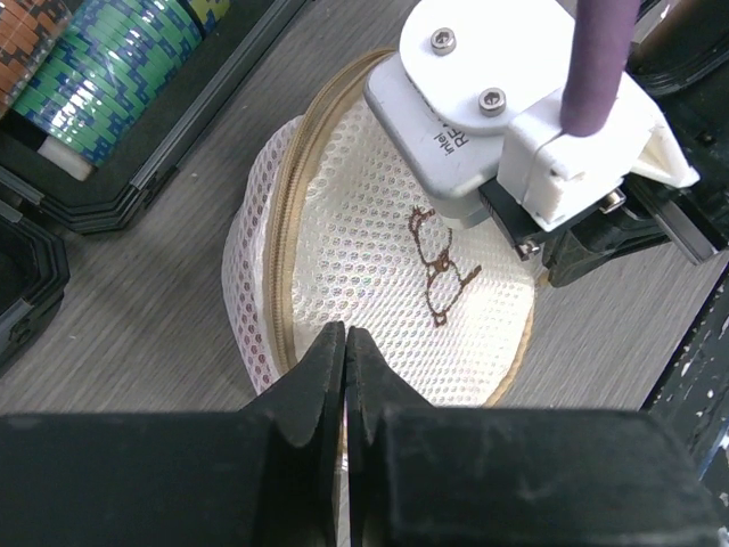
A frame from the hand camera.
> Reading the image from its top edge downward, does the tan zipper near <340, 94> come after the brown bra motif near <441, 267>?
No
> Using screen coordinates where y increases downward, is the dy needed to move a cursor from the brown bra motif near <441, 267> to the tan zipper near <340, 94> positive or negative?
Negative
